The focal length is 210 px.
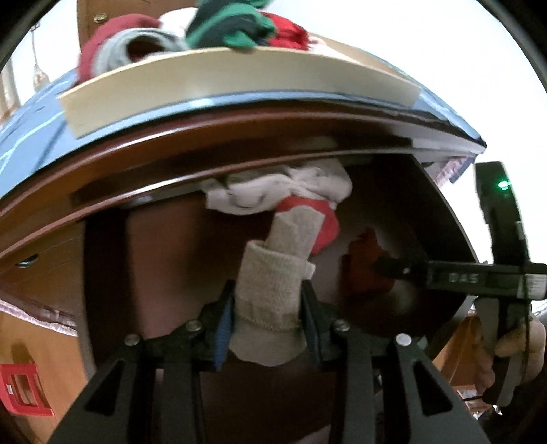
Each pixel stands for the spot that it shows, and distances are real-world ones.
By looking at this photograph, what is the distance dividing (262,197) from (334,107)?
0.113 m

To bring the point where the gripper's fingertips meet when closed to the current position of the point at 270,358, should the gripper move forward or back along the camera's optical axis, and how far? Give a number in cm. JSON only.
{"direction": "back", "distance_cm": 3.8}

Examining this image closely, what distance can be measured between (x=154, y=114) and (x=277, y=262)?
103mm

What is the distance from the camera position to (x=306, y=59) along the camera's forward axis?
9.6cm

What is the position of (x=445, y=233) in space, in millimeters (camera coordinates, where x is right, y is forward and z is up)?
(238, 206, 0)

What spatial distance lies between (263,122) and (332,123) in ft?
0.170

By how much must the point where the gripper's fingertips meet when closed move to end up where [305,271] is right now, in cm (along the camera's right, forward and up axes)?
(1.9, -2.6, 1.6)

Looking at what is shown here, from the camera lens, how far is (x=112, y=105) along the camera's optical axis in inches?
2.87

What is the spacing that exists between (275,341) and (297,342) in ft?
0.038

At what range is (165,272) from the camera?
0.649 ft

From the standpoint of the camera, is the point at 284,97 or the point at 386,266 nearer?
the point at 284,97

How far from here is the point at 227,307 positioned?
3.50 inches

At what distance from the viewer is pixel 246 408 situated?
0.141 m

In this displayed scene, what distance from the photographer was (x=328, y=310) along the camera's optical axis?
8.5cm

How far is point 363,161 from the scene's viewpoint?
1.003 feet

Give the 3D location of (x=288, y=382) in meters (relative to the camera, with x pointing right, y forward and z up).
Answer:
(0.019, 0.159, -0.138)

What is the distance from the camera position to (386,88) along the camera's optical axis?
133 mm

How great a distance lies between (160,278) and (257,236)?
0.115 metres

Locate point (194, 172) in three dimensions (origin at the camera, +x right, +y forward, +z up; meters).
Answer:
(-0.052, 0.138, 0.044)

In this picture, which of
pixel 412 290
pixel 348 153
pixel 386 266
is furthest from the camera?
pixel 412 290

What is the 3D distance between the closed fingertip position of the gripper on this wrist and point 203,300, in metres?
0.093

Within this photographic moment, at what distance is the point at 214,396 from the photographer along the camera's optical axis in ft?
0.472

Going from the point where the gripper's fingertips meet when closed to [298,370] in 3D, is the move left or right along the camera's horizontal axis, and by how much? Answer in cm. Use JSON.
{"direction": "right", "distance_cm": 2.9}

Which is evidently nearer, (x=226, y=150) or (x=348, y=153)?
(x=226, y=150)

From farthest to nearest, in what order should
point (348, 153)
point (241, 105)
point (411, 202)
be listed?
point (411, 202)
point (348, 153)
point (241, 105)

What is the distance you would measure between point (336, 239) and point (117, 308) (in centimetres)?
25.6
